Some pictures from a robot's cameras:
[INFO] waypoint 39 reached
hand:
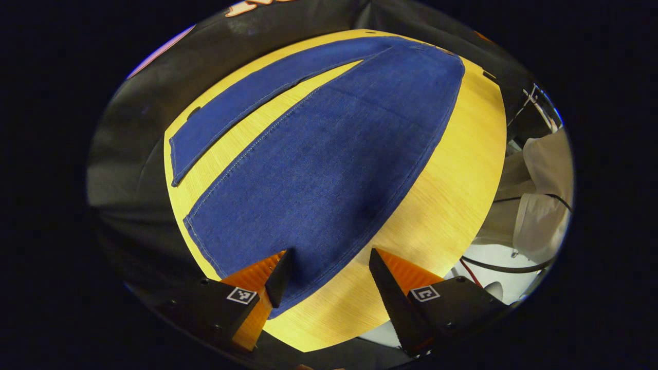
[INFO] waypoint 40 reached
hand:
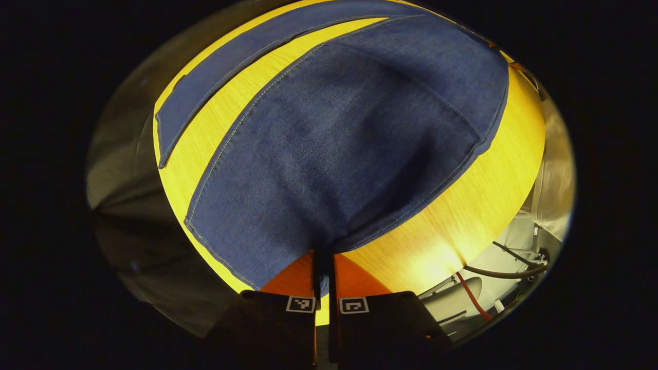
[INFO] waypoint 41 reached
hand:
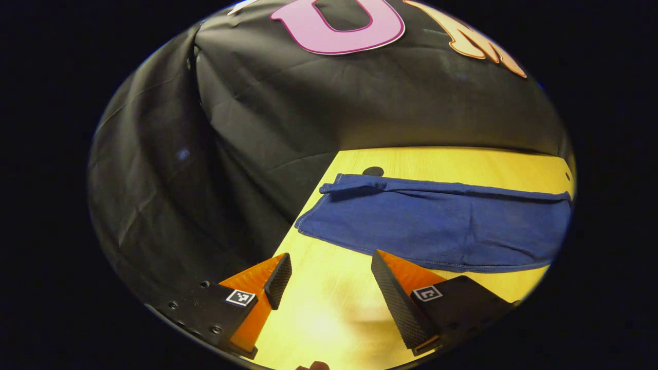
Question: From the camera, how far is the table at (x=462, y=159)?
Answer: From the lens, the table at (x=462, y=159) is about 0.250 m away.

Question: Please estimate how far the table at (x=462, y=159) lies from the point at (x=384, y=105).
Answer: Taking depth into account, the table at (x=462, y=159) and the point at (x=384, y=105) are 0.203 m apart.

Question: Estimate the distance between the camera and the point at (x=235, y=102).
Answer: The point at (x=235, y=102) sits 0.320 m from the camera.

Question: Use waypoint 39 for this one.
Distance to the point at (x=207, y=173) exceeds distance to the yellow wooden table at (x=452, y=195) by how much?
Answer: How much farther the point at (x=207, y=173) is than the yellow wooden table at (x=452, y=195) from the camera: 0.049 m.

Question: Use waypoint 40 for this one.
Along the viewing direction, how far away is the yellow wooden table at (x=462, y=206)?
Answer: The depth at the yellow wooden table at (x=462, y=206) is 0.097 m.

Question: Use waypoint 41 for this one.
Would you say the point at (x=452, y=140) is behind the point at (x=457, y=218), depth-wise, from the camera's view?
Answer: yes

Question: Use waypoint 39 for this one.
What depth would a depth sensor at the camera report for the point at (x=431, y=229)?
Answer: The distance from the camera to the point at (x=431, y=229) comes out to 0.125 m.

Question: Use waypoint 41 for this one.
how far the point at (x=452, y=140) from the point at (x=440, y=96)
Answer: The straight-line distance between the point at (x=452, y=140) and the point at (x=440, y=96) is 0.117 m.

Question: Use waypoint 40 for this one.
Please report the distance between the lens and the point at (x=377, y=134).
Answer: Relative to the camera, the point at (x=377, y=134) sits at a depth of 0.101 m.

